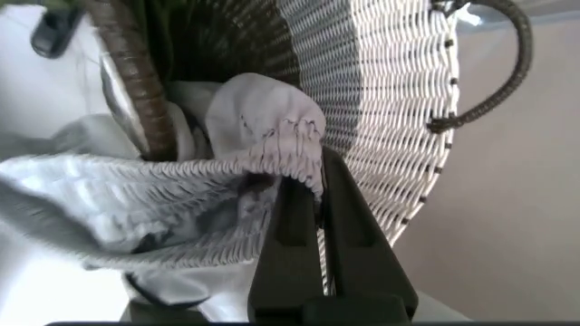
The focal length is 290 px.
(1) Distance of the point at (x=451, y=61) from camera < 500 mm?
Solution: Yes
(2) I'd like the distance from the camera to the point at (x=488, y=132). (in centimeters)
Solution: About 75.1 cm
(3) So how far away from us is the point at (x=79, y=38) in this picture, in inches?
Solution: About 19.3 in
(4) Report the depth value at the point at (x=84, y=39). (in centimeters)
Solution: About 49.6 cm
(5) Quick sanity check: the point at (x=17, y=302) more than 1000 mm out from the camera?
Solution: No
